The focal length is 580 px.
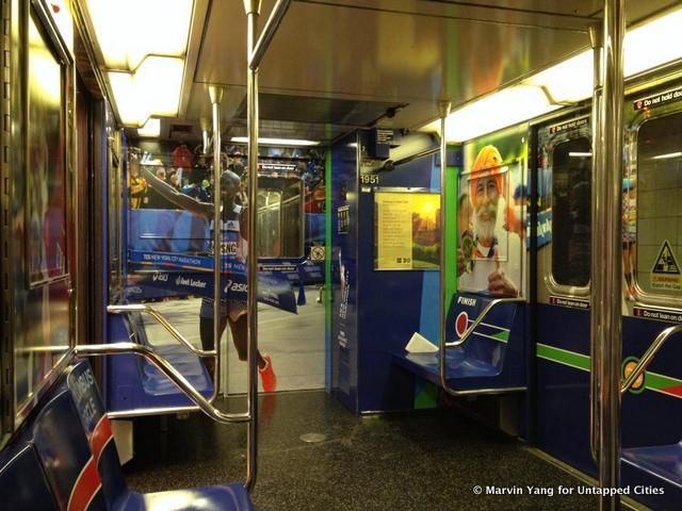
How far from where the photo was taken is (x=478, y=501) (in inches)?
116

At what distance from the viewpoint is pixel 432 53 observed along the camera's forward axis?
2598 mm

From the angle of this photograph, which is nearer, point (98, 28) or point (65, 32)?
point (65, 32)

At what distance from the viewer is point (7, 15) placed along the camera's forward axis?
44.0 inches

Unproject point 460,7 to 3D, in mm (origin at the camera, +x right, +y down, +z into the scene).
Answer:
(429, -888, 2088)

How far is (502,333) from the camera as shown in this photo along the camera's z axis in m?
3.90

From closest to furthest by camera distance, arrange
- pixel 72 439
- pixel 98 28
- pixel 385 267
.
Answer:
1. pixel 72 439
2. pixel 98 28
3. pixel 385 267

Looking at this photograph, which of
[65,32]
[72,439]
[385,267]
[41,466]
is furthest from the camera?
[385,267]

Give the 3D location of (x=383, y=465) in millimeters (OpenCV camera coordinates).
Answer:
(245, 1227, 3398)

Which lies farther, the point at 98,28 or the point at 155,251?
the point at 155,251

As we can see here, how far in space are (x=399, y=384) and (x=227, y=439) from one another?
135cm

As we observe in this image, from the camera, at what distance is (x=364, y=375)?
173 inches

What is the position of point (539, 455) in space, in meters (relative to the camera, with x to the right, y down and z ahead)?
(1.22, 1.23, 3.59)

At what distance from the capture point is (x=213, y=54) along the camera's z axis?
2.54 metres

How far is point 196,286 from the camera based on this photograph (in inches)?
187

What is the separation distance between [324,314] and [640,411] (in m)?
2.77

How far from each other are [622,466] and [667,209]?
120 centimetres

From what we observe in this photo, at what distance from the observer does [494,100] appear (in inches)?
136

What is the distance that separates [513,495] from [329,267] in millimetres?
2532

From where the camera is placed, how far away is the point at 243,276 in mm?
4891

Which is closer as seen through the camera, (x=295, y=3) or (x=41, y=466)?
(x=41, y=466)

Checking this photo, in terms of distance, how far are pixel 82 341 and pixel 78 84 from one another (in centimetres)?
130

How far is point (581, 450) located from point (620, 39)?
9.27ft
